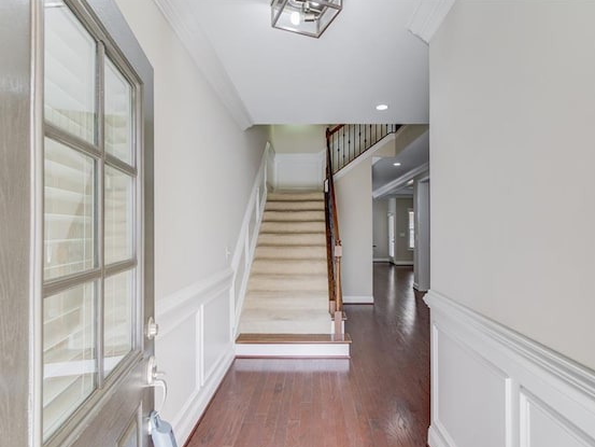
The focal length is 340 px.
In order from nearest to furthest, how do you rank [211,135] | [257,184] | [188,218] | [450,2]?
[450,2] < [188,218] < [211,135] < [257,184]

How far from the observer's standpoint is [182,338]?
6.86ft

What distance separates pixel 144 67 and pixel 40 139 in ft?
2.12

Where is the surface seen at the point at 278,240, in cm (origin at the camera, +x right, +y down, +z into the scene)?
(-29, 26, 514)

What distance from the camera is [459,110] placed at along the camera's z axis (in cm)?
156

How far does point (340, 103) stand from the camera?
10.3ft

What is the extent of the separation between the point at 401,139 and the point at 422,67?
124 inches

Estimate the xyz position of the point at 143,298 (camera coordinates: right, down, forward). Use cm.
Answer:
(-48, 24, 108)

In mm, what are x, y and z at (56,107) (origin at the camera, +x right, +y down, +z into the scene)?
(-499, -241, 727)

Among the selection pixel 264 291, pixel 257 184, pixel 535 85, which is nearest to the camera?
pixel 535 85

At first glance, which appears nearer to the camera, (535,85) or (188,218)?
(535,85)

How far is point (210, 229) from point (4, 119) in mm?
2207

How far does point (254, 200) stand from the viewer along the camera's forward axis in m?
4.85

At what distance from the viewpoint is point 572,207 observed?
86 cm

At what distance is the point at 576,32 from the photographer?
2.79ft

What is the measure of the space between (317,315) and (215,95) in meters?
2.46

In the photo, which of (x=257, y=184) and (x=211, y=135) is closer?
(x=211, y=135)

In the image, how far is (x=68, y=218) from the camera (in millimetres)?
787

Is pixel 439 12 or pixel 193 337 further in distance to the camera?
pixel 193 337

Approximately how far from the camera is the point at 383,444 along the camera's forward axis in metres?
2.05

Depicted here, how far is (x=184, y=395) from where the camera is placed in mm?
2128

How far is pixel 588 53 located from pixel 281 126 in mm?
6748

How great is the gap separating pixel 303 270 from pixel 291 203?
6.19 feet
